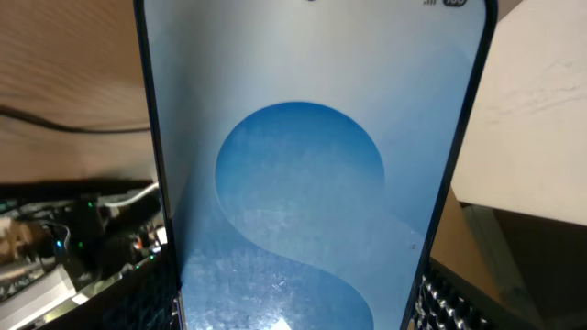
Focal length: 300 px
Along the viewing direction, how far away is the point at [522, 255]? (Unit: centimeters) about 88.6cm
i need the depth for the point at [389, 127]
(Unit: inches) about 2.7in
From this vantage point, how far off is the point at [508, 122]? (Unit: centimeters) about 56.9cm
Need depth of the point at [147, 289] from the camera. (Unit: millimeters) about 76mm
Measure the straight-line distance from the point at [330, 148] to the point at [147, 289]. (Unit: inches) about 2.3in
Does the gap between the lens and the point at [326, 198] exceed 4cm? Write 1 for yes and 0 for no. 1
